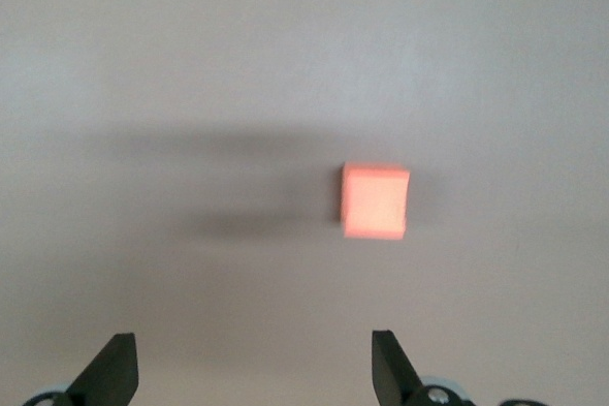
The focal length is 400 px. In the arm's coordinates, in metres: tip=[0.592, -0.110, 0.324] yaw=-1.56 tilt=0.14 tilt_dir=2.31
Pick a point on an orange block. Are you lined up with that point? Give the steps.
Orange block: pixel (374, 206)
Going straight down, the gripper lands at: (295, 189)
Error right in the picture ~ 0.083 m
Error up in the picture ~ -0.008 m
Picture right, in the arm's axes = (cos(yaw), sin(yaw)) = (cos(-1.56), sin(-1.56)) = (0.011, -1.000)
Picture up, in the arm's axes = (-sin(yaw), cos(yaw)) = (1.000, 0.011)
Move = error right * picture right + error up * picture up = 0.083 * (0.011, -1.000) + (-0.008) * (1.000, 0.011) = (-0.007, -0.083) m
New position = tip + move = (0.592, -0.110) + (-0.007, -0.083) = (0.585, -0.193) m
Length of the move = sqrt((-0.007)**2 + (-0.083)**2) = 0.083 m
Lined up (within 0.02 m)? 0.083 >= 0.02, so no
